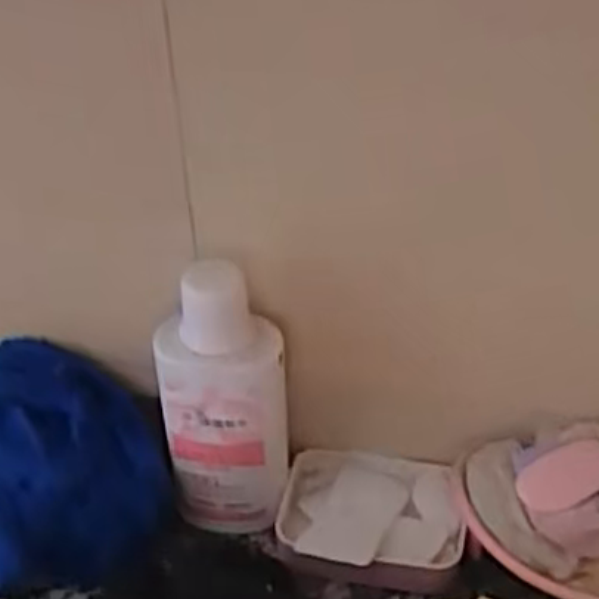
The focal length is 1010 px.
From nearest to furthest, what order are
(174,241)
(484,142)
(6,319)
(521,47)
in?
(521,47) → (484,142) → (174,241) → (6,319)

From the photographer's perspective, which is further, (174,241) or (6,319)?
(6,319)

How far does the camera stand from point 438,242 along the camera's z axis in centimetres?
64.7

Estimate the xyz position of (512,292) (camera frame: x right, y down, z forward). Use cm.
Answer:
(14.8, -0.5, 69.6)

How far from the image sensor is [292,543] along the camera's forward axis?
2.183ft

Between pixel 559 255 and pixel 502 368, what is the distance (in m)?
0.10

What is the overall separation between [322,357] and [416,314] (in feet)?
0.24

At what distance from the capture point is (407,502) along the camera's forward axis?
700mm

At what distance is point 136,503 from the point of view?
0.66 metres

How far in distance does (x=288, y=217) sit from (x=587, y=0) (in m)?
0.21

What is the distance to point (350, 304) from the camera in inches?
26.85

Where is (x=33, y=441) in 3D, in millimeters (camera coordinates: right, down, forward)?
(-168, 90, 651)

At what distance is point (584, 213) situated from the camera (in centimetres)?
65.3

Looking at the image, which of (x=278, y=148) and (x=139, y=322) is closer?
(x=278, y=148)

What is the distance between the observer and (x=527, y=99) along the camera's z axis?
54.3 centimetres

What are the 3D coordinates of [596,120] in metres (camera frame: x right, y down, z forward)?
(0.171, -0.103, 0.577)

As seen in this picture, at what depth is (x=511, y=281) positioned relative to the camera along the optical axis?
68.7cm

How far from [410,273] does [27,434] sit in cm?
26.6

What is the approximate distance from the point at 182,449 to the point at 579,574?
26.2 centimetres

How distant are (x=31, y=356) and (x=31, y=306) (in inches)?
2.49

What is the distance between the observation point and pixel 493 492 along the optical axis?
61.8 centimetres

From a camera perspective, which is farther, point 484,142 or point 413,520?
point 413,520

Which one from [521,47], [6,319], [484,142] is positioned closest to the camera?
[521,47]
